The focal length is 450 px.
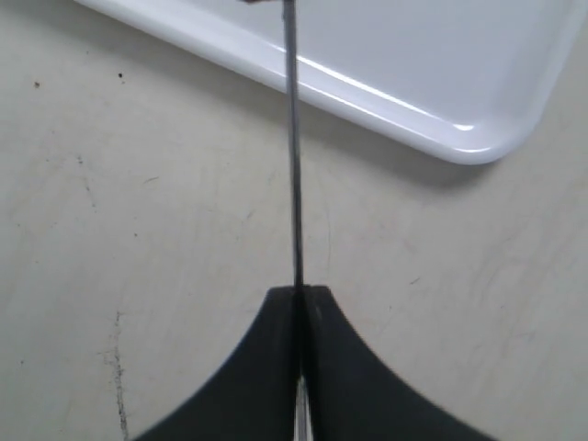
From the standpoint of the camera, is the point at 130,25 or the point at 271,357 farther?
the point at 130,25

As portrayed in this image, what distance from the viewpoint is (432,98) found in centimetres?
20.3

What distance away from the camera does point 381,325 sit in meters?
0.215

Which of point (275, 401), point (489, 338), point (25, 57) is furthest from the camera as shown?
point (489, 338)

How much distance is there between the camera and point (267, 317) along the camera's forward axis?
0.097 metres

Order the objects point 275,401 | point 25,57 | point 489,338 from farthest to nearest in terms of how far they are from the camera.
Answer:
point 489,338 > point 25,57 > point 275,401

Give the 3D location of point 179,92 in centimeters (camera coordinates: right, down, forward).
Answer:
(-4.9, -4.6, 19.6)

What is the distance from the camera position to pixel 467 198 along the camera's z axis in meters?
0.211

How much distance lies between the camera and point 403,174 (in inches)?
8.17

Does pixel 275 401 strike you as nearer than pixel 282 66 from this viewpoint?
Yes

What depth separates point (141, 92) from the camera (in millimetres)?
195

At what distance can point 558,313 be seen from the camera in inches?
8.70

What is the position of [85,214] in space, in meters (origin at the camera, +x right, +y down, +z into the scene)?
(-0.090, 0.006, 0.199)

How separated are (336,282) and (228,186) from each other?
6.7 cm

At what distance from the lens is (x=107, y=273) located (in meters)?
0.202

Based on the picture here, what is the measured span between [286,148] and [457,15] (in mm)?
95

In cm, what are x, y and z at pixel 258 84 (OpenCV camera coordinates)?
(-1.5, -5.1, 19.8)

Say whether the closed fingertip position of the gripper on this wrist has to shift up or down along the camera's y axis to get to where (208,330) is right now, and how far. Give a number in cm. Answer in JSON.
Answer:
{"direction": "down", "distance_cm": 2.8}

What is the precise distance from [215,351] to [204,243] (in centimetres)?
5.1

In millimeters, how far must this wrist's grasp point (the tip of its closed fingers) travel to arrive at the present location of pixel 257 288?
91

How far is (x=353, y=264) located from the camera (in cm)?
21.1

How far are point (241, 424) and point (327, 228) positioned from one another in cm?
14.9

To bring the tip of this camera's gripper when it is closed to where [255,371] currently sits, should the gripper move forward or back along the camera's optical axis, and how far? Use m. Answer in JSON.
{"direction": "back", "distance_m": 0.042}

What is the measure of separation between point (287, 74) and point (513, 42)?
0.337 ft

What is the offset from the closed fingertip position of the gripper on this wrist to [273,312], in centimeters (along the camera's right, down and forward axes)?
(-0.6, -0.7, -2.1)

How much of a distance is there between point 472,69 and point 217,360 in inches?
6.94

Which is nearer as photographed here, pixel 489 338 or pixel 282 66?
pixel 282 66
